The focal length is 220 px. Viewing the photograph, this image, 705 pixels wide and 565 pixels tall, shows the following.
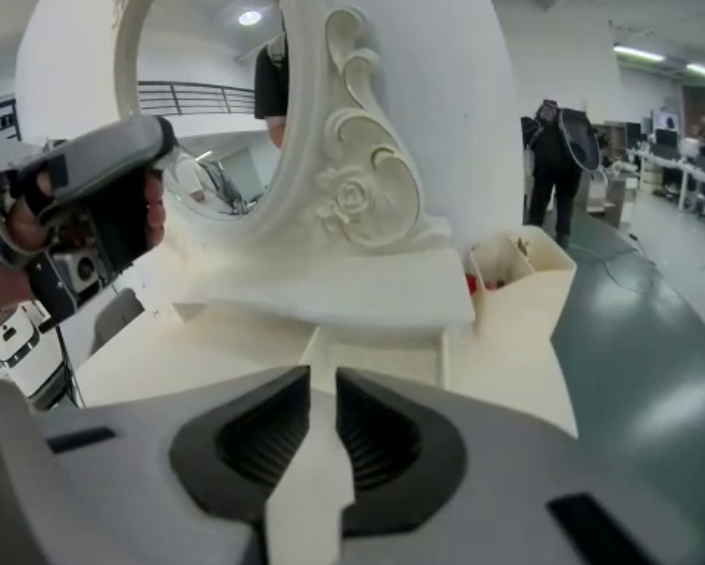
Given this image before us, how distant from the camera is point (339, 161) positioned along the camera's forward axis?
0.852 feet

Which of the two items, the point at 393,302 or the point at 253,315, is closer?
the point at 393,302

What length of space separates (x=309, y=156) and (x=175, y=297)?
40.0 cm

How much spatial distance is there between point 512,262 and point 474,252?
2.53 inches

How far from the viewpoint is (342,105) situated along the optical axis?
21.5 cm

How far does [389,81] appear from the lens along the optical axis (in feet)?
0.70

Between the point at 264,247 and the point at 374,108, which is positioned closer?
the point at 374,108

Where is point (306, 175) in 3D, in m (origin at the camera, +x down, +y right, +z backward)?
(-0.144, -0.060, -0.274)

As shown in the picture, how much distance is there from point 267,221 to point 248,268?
12.3 cm

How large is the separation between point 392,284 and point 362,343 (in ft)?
0.29

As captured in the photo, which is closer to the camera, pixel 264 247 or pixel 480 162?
pixel 480 162

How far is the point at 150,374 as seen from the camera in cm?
34.3

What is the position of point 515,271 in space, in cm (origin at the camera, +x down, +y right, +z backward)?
(-1.0, 20.4, -25.0)

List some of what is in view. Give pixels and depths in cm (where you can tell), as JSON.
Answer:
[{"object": "raised shelf", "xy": [320, 292], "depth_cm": 28.2}, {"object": "small drawer", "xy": [383, 353], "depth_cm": 27.6}, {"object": "box", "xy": [527, 259]}]

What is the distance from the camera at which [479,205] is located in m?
0.28

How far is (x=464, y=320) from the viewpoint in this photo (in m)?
0.20

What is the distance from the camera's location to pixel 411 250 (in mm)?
308

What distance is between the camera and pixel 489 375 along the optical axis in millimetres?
233
